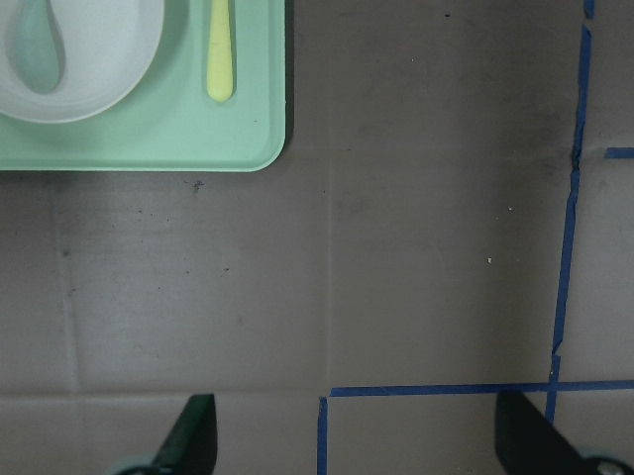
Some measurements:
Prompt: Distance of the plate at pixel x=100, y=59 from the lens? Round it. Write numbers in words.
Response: forty centimetres

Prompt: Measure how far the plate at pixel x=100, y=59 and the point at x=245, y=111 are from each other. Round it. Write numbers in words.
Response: thirteen centimetres

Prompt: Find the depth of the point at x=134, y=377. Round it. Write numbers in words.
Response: forty-five centimetres

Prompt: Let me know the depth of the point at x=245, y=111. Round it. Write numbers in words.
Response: forty-one centimetres

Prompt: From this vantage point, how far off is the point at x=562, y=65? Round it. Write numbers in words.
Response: forty-two centimetres

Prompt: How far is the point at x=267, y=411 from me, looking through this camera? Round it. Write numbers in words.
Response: forty-six centimetres

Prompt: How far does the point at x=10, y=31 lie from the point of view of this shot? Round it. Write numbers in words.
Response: thirty-nine centimetres

